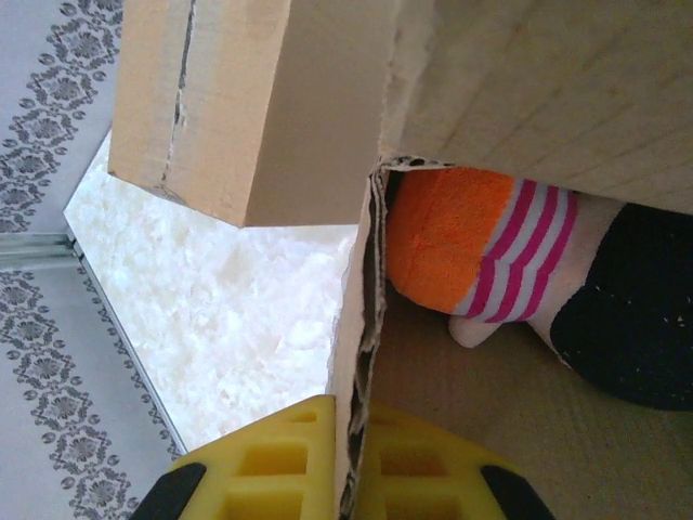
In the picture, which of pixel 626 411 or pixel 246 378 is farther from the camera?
pixel 246 378

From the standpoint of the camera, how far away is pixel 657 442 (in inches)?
7.80

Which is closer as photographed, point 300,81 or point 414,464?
point 414,464

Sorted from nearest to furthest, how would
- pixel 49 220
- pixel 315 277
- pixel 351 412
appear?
pixel 351 412, pixel 315 277, pixel 49 220

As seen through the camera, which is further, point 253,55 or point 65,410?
point 65,410

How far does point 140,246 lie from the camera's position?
21.51 inches

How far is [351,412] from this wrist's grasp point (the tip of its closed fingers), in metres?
0.032

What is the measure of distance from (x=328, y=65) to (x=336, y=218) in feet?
0.374

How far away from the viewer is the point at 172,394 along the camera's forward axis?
54.1cm

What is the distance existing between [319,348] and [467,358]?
0.216 metres

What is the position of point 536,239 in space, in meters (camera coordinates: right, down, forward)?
(0.081, -0.010, 0.174)

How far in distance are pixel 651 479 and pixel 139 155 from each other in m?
0.325

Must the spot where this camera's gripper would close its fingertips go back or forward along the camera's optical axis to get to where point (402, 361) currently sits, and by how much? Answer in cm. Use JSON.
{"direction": "forward", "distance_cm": 12.0}

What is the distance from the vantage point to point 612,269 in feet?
0.559

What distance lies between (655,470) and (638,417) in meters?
0.028

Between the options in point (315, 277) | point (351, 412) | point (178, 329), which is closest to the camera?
point (351, 412)

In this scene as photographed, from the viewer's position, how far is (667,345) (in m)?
0.165

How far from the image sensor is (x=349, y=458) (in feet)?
0.206

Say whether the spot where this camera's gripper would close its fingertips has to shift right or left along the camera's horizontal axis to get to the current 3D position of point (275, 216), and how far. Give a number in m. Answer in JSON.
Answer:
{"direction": "left", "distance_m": 0.040}

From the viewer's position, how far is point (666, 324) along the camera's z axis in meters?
0.163

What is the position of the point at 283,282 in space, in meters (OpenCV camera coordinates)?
(-0.057, 0.019, 0.436)

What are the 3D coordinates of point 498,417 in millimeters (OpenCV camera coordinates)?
(74, 71, 196)

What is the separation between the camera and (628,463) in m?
0.187

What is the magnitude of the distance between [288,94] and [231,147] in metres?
0.043

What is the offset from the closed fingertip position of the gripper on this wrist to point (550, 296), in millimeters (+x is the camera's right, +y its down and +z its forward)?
(91, -20, 91)

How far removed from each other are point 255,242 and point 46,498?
38.2 centimetres

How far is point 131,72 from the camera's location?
273 mm
